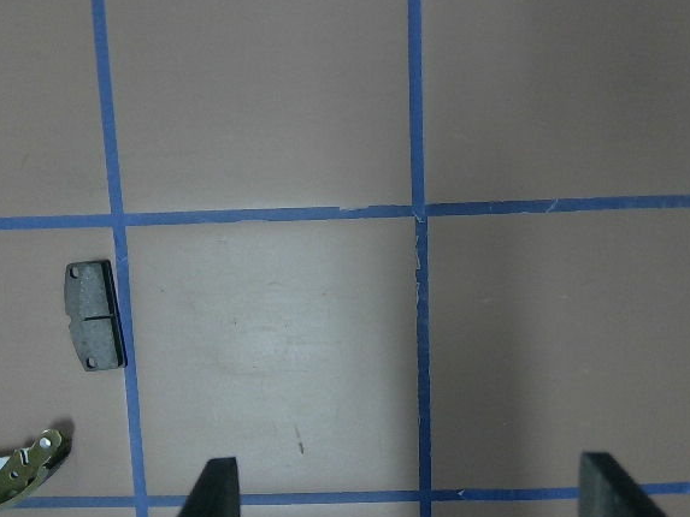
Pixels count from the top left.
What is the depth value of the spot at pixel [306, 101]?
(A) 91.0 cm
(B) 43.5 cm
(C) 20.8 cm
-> (B) 43.5 cm
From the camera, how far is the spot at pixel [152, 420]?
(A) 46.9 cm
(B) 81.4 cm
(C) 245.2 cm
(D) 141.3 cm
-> (A) 46.9 cm
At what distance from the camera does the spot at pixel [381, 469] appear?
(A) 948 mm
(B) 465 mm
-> (B) 465 mm
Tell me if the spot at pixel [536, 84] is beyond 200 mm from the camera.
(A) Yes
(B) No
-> (A) Yes
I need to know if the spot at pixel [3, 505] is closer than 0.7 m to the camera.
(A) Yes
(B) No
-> (A) Yes
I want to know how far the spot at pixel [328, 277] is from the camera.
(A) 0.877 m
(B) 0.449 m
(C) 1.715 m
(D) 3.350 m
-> (B) 0.449 m
